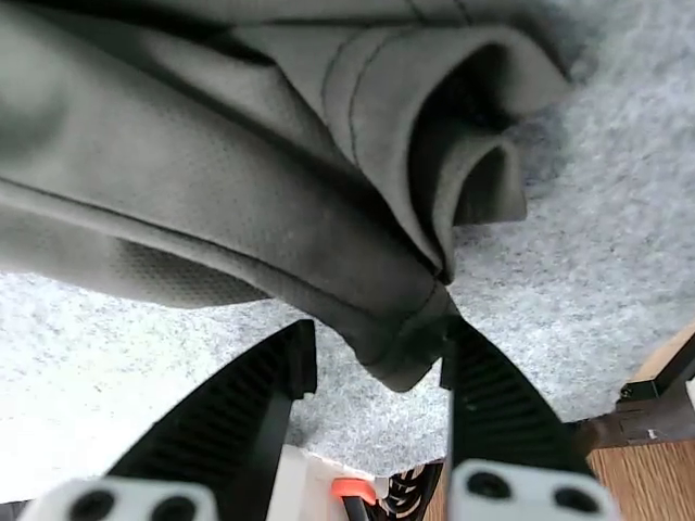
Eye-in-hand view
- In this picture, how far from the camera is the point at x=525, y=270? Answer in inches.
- 5.9in.
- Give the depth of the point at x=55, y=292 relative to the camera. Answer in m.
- 0.175m.
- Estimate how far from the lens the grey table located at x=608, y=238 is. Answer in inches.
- 5.4in.
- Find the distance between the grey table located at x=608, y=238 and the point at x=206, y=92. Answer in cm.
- 11.2cm.
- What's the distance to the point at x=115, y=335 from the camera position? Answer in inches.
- 7.5in.
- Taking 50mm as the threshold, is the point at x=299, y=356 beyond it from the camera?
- Yes.
